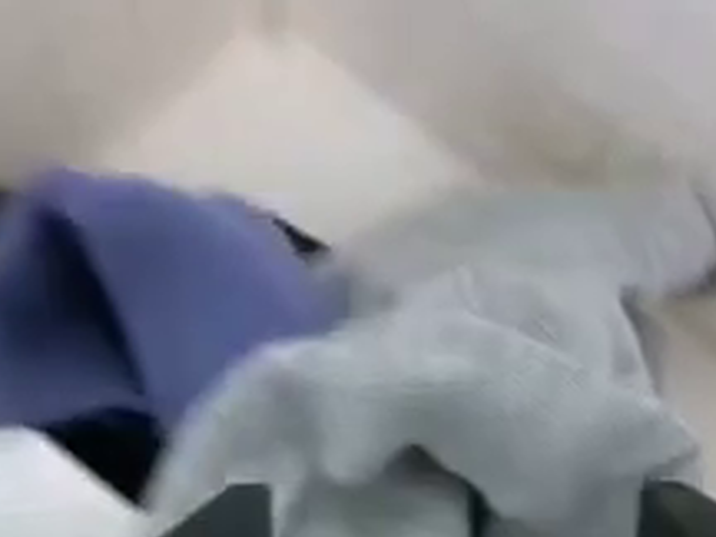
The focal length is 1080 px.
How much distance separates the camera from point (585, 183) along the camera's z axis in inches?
10.93

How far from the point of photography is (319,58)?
1.043 feet

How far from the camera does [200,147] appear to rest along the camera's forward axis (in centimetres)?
30.5

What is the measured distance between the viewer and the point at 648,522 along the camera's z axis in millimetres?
98

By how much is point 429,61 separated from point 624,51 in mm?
64

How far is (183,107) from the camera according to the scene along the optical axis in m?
0.307

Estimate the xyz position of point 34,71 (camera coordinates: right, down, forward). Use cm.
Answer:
(-7.5, -4.6, 25.3)

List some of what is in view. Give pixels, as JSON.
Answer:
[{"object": "grey garment", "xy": [429, 465]}]

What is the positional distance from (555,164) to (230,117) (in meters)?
0.093

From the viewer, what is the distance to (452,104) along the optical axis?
0.961 ft

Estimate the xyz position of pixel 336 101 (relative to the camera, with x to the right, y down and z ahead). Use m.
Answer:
(-0.006, -0.048, 0.314)

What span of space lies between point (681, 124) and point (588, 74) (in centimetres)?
2.4

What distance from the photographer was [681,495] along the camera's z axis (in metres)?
0.100

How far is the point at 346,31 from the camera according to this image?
0.302 m
